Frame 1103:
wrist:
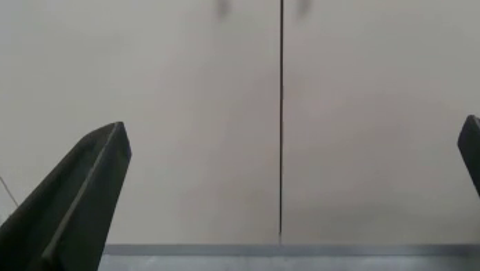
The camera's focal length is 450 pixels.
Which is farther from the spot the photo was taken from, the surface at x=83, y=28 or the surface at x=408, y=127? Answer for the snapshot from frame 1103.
the surface at x=408, y=127
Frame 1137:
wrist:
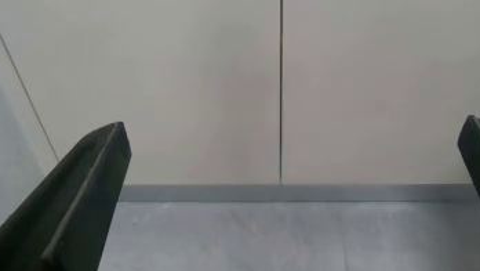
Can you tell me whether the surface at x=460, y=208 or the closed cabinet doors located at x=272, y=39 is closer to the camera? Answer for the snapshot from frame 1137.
the closed cabinet doors located at x=272, y=39
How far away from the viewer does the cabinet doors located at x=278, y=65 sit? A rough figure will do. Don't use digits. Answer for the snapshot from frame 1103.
four hundred ninety-one millimetres
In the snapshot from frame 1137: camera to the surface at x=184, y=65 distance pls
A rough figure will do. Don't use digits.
six hundred sixty-six millimetres
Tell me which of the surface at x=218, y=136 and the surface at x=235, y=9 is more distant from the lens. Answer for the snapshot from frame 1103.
the surface at x=218, y=136
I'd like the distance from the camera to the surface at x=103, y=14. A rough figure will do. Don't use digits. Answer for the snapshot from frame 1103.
four hundred fifty-eight millimetres
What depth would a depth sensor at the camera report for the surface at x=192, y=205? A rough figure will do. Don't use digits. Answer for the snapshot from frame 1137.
nine hundred sixty-two millimetres
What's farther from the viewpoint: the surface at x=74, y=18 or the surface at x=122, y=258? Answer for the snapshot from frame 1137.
the surface at x=122, y=258
